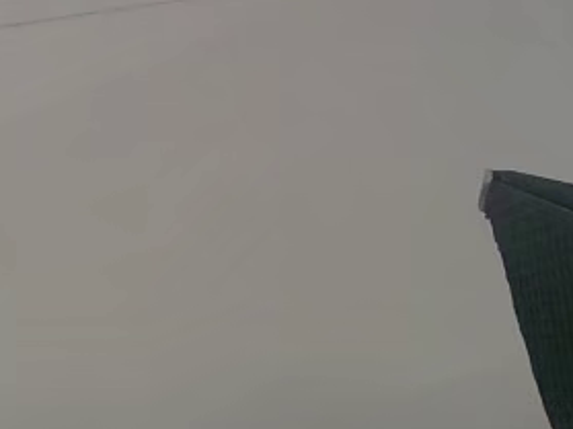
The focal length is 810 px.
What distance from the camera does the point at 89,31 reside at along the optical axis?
0.274 metres

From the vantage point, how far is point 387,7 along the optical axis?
27.7 cm

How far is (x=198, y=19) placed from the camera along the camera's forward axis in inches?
10.92

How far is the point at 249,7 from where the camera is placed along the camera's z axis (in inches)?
11.09

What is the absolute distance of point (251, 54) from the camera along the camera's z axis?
0.259 metres

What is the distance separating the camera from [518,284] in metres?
0.101

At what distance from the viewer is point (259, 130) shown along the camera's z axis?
0.756 feet

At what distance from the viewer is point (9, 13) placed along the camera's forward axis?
0.288m

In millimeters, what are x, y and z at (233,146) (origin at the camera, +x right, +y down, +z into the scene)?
(-15, -19, 225)

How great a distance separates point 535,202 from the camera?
9.5 cm
